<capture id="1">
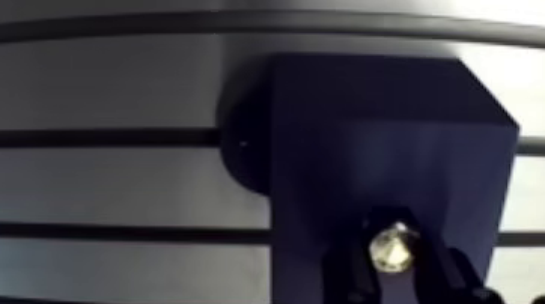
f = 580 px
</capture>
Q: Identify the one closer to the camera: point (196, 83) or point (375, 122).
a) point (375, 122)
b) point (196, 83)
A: a
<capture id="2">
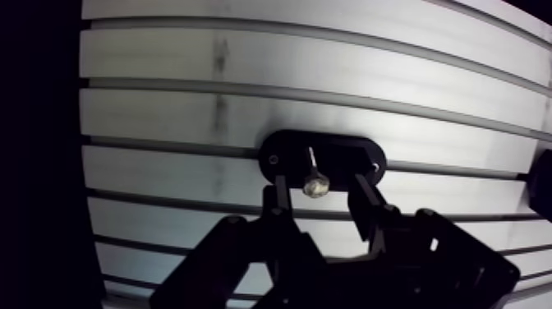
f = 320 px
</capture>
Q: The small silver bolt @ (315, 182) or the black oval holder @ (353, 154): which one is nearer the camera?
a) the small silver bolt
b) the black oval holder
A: a
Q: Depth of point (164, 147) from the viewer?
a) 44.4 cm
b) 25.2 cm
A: b
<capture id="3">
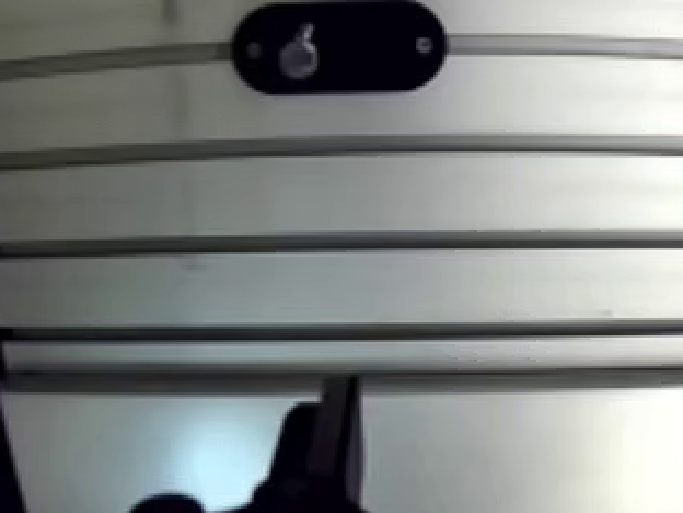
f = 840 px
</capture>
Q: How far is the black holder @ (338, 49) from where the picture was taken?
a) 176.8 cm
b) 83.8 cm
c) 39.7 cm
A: c
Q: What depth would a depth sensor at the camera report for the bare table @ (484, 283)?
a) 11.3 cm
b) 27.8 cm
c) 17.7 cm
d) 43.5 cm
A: d
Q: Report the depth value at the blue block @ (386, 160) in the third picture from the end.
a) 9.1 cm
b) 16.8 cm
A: b
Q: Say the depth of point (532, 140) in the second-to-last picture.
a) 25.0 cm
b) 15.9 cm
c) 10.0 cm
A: a
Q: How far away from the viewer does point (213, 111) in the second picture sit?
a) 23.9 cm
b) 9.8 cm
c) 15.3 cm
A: a
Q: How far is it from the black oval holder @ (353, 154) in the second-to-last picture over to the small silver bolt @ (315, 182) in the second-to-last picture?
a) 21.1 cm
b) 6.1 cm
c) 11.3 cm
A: b
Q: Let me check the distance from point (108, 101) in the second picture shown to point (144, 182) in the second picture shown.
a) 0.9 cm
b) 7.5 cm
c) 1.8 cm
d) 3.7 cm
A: b
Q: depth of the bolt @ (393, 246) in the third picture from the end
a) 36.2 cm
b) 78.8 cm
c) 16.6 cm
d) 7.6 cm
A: c
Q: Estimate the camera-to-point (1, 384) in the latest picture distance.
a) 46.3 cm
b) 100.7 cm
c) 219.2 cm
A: a
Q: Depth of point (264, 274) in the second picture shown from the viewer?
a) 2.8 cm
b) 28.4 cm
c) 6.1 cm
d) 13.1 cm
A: b
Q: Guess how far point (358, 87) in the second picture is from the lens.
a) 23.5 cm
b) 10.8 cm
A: a
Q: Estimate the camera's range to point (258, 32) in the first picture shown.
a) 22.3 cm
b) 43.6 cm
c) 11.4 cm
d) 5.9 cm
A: a
